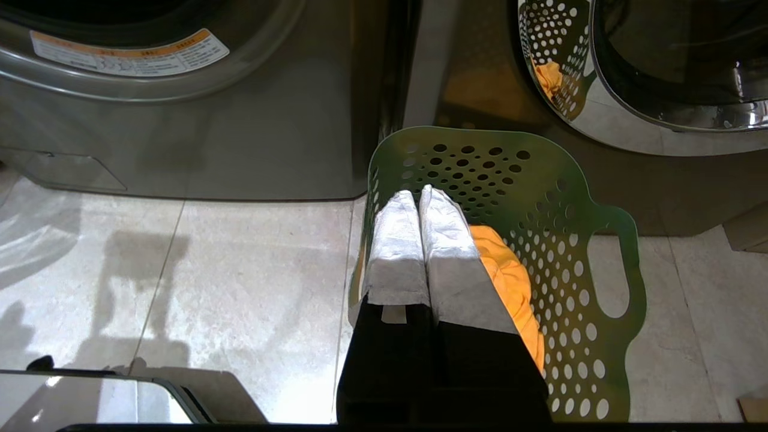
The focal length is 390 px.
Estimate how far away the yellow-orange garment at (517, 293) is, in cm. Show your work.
True span ≈ 19.7 cm
Opposite edges: (484, 225), (544, 346)
Span in pixels = √((544 - 484)² + (346 - 225)²) = 135 px
Distance = focal length · true span / span in pixels = 390 · 19.7 / 135 = 56.9 cm
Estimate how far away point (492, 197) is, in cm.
63.5
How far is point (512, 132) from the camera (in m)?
0.513
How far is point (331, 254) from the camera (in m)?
0.753
